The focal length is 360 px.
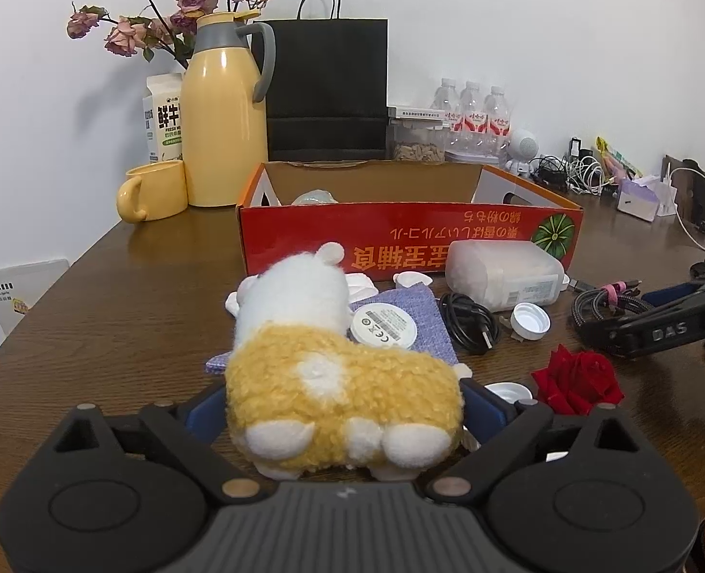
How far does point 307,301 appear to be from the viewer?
156mm

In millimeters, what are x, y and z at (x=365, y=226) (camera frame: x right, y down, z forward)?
(10, -46, 276)

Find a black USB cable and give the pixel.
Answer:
[471, 319]

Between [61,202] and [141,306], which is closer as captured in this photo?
[141,306]

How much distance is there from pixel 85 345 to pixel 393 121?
0.603 meters

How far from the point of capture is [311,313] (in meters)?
0.150

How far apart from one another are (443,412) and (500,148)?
793 mm

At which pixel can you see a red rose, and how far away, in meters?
[577,382], 0.155 meters

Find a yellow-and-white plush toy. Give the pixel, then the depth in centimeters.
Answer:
[340,387], 11.5 centimeters

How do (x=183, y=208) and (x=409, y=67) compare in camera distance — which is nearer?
(x=183, y=208)

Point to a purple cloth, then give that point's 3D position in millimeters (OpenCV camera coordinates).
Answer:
(418,305), at (43, 12, 236)

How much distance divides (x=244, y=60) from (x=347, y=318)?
1.548 feet

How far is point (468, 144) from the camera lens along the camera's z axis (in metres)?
0.729

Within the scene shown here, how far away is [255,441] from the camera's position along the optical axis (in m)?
0.105

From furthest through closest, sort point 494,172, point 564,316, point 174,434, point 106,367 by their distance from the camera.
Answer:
1. point 494,172
2. point 564,316
3. point 106,367
4. point 174,434

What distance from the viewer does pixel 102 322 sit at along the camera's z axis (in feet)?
0.807

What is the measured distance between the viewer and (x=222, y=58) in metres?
0.423

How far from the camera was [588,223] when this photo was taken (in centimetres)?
51.2

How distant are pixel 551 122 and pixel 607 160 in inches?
7.99

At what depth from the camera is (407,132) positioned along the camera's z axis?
63.1 centimetres

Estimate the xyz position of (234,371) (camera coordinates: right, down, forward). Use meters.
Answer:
(-0.042, 0.030, 0.122)

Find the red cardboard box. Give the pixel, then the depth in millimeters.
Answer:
[398, 242], 288 millimeters
